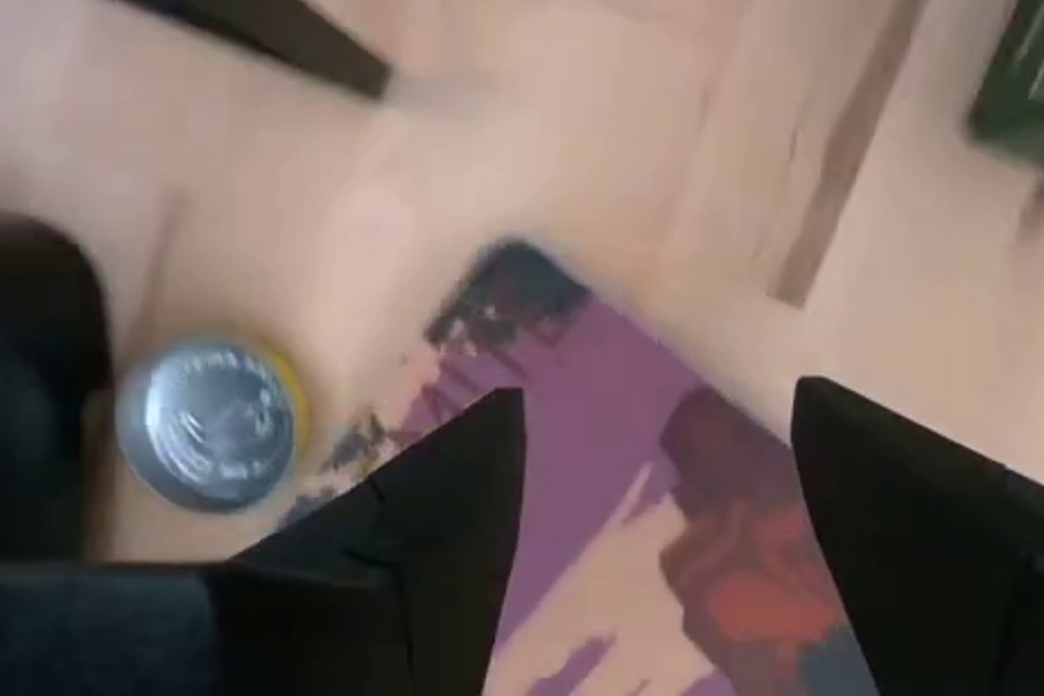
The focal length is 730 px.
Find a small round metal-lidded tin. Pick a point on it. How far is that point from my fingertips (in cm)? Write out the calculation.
Where the fingertips would meet: pixel (659, 425), depth ≈ 11.0 cm
Small round metal-lidded tin: pixel (211, 401), depth ≈ 20.6 cm
Forward = object depth - fingertip depth = 20.6 - 11.0 = 9.6 cm
Right of the fingertips ≈ -11.7 cm
Down from the fingertips ≈ 1.0 cm
Straight-line distance = √(forward² + right² + down²) = √(9.6² + (-11.7)² + 1.0²) = 15.2 cm
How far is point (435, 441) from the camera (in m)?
0.08
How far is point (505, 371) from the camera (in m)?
0.20
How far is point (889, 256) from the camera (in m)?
0.21
